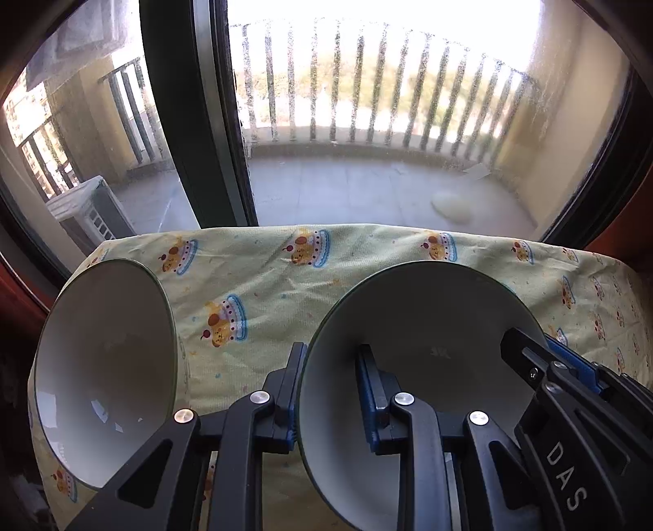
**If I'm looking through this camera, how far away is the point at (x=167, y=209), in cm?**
It's about 129 cm away.

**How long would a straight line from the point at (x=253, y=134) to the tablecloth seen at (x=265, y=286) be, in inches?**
About 11 in apart.

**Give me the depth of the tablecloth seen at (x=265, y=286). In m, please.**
Approximately 0.18 m.

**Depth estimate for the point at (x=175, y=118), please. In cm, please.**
21 cm from the camera.

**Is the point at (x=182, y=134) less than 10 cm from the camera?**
no

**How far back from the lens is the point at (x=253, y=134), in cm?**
32 cm or so.

